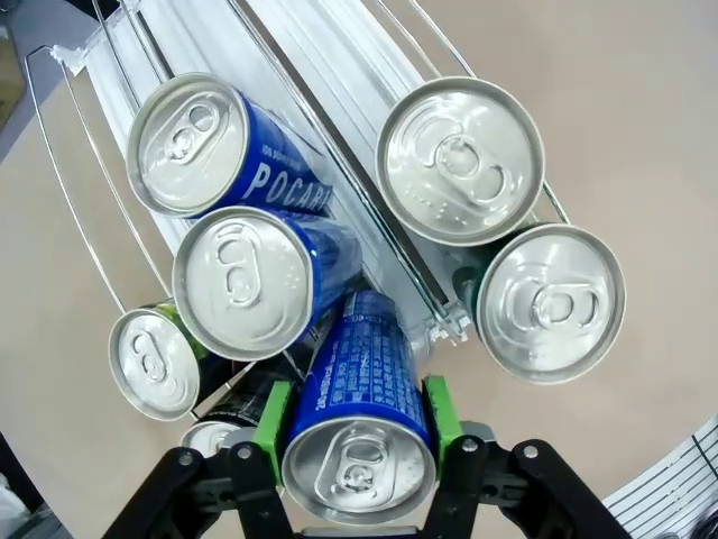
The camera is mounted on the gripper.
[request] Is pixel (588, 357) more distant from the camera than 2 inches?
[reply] Yes.
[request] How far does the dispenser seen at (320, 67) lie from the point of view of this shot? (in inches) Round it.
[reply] Approximately 10 inches.
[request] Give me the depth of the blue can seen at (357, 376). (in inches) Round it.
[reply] Approximately 5 inches.
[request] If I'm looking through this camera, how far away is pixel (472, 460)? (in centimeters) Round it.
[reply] Approximately 10 centimeters.
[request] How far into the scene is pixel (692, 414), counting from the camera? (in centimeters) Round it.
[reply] Approximately 25 centimeters.
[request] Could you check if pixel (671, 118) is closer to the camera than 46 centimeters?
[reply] Yes.
